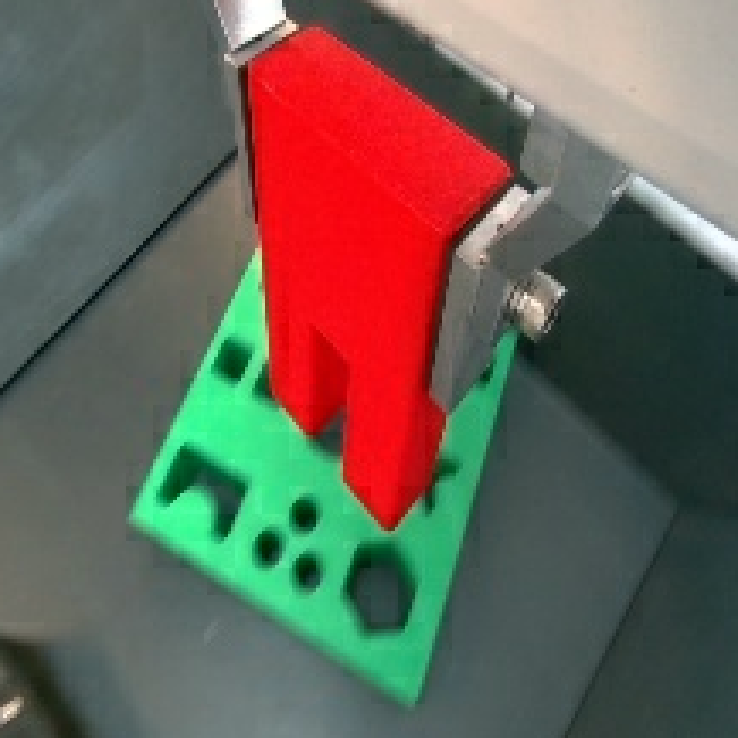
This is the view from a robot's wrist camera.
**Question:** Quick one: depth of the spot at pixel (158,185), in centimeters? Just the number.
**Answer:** 53

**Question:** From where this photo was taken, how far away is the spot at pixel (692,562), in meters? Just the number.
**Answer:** 0.41

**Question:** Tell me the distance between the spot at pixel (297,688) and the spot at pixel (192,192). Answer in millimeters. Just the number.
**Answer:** 379

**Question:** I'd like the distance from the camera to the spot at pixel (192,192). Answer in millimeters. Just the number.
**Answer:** 547

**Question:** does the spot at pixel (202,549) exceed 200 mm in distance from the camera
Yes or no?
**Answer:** yes

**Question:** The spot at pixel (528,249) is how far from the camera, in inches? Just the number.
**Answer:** 4

